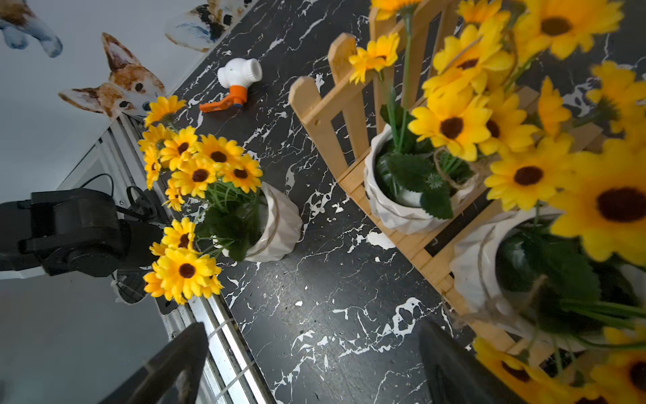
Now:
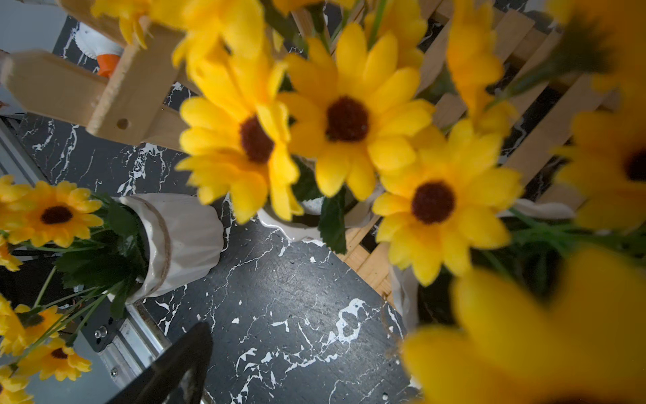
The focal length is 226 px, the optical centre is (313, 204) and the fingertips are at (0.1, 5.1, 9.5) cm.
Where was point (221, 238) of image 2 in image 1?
[299, 231]
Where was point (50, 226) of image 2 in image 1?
[238, 178]
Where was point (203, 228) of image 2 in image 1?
[293, 217]
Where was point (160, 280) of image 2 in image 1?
[266, 245]
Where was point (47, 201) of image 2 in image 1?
[237, 163]
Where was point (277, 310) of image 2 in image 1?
[339, 299]
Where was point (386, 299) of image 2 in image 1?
[444, 297]
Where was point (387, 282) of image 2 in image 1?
[445, 281]
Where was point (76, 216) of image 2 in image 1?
[249, 177]
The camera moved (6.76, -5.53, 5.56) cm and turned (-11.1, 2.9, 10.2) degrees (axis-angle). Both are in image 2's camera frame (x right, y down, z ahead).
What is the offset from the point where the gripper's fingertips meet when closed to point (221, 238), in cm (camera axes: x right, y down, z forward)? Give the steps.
In image 1: (299, 231)
Lens distortion: small
Without the rotation = (299, 231) rotated by (11.1, -2.9, -10.2) degrees = (289, 190)
Shift in x = 289 - 221 = 68 px
Pixels from centre = 289 - 313 = -24 px
Depth = (focal length × move right - pixels from centre × move ahead) / shift = (226 × 6.76 - (-24) × 5.56) / 68 = (1527.76 - (-133.44)) / 68 = 1661.2 / 68 = 24.4 cm
Right of the camera ≈ -9.9 cm
Down from the camera ≈ 3.5 cm
Offset = (right, down, depth) - fingertips = (-9.9, 3.5, 24.4) - (0.1, 5.1, 9.5) = (-10.0, -1.6, 14.9) cm
If I closed now, would that point be between the fingertips? no
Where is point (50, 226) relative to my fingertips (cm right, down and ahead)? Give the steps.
In image 1: (238, 178)
Lens distortion: small
Without the rotation = (238, 178) rotated by (11.1, -2.9, -10.2) degrees = (214, 147)
Shift in x = 214 - 50 = 164 px
Pixels from centre = 214 - 313 = -99 px
Depth = (focal length × move right - pixels from centre × move ahead) / shift = (226 × 6.76 - (-99) × 5.56) / 164 = (1527.76 - (-550.44)) / 164 = 2078.2 / 164 = 12.7 cm
Right of the camera = (x - centre x) × depth / focal length = (50 - 313) × 12.7 / 226 = -14.8 cm
Down from the camera = (y - centre y) × depth / focal length = (226 - 204) × 12.7 / 226 = 1.2 cm
Offset = (right, down, depth) - fingertips = (-14.8, 1.2, 12.7) - (0.1, 5.1, 9.5) = (-14.9, -3.9, 3.2) cm
If I closed now, would that point be between the fingertips? no
